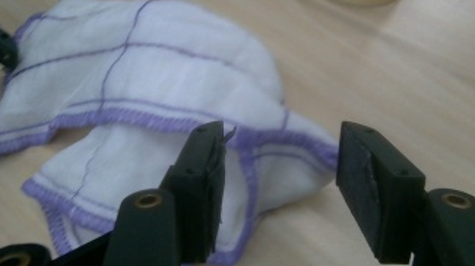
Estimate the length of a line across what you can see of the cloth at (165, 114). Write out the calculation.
True size ≈ 14.5 cm
Opposite edges: (42, 208), (261, 43)
Size in the image = sqrt((261 - 42)^2 + (208 - 43)^2) = 274 px
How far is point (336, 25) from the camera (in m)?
0.220
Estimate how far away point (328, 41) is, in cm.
21.3
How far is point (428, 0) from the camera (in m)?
0.228
